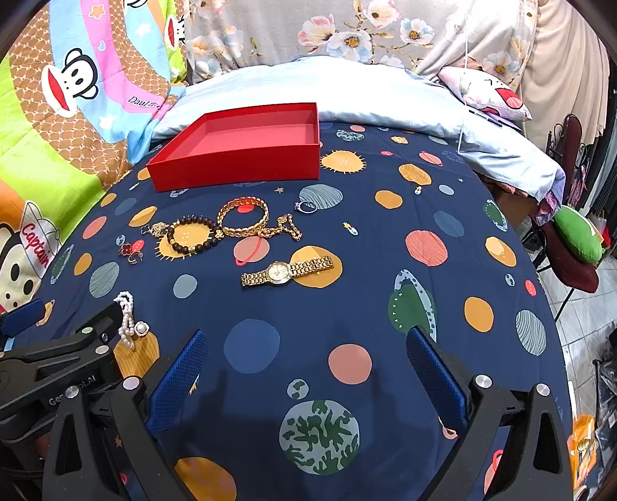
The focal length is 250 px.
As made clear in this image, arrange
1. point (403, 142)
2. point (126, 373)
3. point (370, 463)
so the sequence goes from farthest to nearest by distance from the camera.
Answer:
point (403, 142)
point (126, 373)
point (370, 463)

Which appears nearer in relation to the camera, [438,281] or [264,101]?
[438,281]

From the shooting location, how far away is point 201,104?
0.540 metres

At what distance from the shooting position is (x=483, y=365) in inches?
5.65

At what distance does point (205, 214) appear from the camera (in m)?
0.271

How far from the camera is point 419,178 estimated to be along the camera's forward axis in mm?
323

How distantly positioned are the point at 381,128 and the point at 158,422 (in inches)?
22.22

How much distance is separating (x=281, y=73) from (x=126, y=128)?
72.9cm

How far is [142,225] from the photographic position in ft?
0.861

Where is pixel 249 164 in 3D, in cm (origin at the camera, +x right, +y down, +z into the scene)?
(-7.3, -10.8, 28.9)

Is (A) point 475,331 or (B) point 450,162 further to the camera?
(B) point 450,162

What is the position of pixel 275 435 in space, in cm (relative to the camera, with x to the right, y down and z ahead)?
(-2.1, 11.6, 12.3)

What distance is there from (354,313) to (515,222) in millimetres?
673

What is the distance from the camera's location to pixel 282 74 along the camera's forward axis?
2.766 feet

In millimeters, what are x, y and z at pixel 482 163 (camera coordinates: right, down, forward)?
(417, -216, 459)

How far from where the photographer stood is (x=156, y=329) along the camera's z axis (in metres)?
0.171

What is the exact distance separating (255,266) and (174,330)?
92 mm

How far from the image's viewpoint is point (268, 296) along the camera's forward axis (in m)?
0.195

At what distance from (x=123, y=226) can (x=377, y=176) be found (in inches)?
13.89

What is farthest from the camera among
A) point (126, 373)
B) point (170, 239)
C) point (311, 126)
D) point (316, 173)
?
point (311, 126)

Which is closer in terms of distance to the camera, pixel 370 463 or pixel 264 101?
pixel 370 463

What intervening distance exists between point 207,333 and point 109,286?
14.1cm

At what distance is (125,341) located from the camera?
0.480 feet
